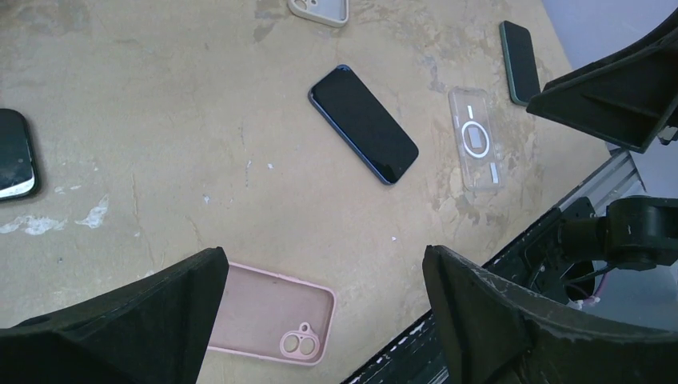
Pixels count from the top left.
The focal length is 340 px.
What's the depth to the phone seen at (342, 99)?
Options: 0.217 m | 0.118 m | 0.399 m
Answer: 0.399 m
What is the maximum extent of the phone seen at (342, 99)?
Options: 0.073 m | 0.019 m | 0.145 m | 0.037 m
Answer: 0.145 m
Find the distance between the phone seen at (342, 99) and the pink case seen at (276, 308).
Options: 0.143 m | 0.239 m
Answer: 0.239 m
